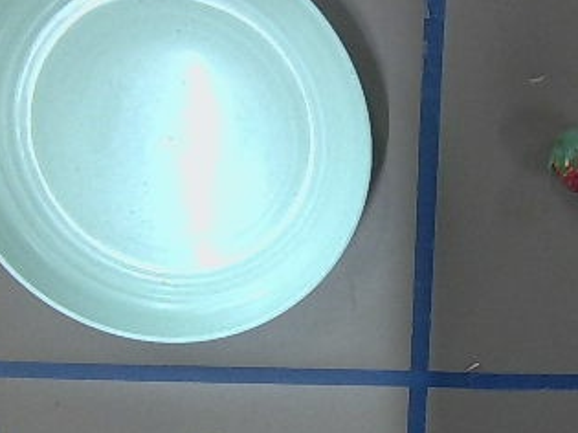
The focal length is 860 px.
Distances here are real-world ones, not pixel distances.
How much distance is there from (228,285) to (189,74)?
106 millimetres

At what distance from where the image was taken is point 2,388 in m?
0.495

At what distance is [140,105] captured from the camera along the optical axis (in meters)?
0.432

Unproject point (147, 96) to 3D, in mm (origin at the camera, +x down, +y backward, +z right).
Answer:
(-57, -430, -67)

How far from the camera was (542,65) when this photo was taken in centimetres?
40.5

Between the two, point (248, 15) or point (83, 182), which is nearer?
point (248, 15)

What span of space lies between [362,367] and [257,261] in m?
0.084

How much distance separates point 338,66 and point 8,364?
246mm

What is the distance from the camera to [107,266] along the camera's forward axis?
45.4 cm

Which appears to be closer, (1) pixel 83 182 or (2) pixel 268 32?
(2) pixel 268 32

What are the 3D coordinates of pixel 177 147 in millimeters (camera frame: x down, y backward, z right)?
(-33, -436, -54)

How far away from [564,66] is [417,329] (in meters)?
0.156

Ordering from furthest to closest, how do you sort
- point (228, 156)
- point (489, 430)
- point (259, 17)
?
point (489, 430), point (228, 156), point (259, 17)

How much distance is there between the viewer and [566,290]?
1.430 feet

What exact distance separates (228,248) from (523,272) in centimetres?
15.3

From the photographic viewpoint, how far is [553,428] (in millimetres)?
460

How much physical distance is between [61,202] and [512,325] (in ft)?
0.785

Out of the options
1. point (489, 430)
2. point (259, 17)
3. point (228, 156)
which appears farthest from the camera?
point (489, 430)

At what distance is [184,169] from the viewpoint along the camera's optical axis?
1.438ft

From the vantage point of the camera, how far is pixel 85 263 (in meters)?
0.453

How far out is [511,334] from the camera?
44.7cm

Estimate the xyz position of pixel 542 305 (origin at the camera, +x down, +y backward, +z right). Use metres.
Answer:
(0.047, -0.440, 0.133)
